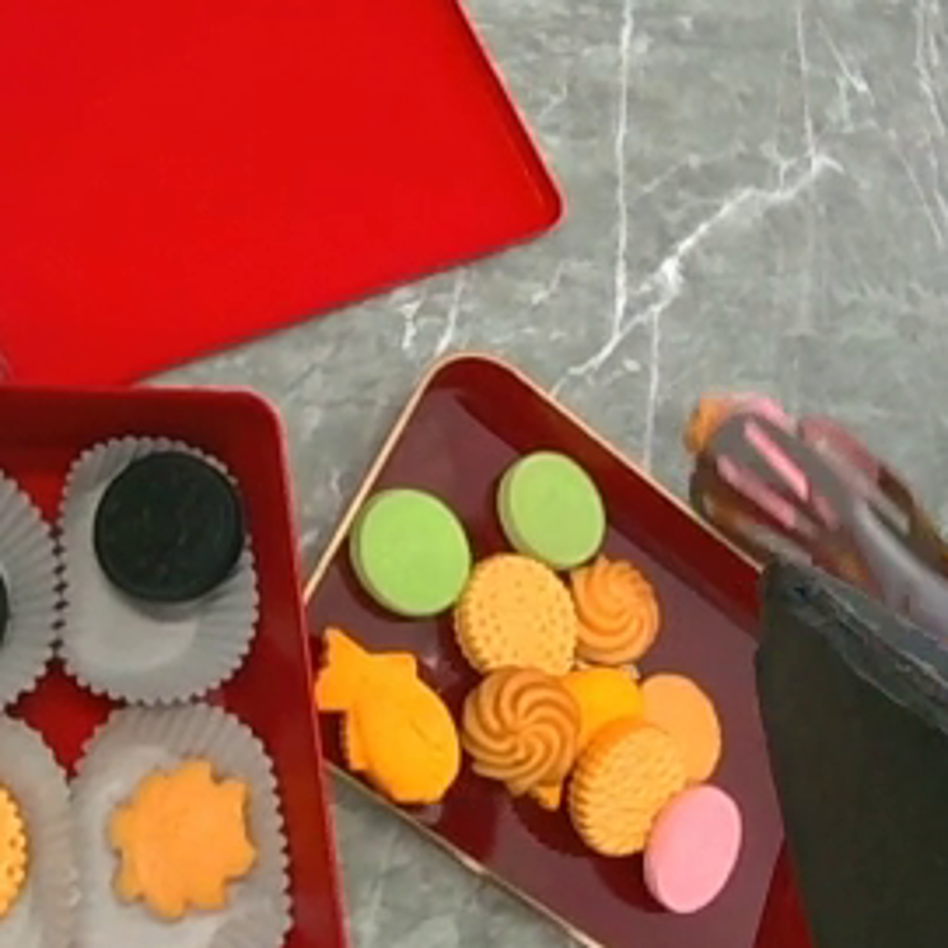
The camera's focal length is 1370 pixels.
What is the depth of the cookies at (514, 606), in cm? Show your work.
Physical size ≈ 3.9 cm
Endpoints: (514, 554), (514, 666)
Size in the image = 666 - 554 = 112 px
Depth = focal length × physical size / size in the image = 1370 × 3.9 / 112 = 47.7 cm
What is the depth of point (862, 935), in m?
0.114
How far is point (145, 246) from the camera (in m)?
0.468
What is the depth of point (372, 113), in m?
0.537
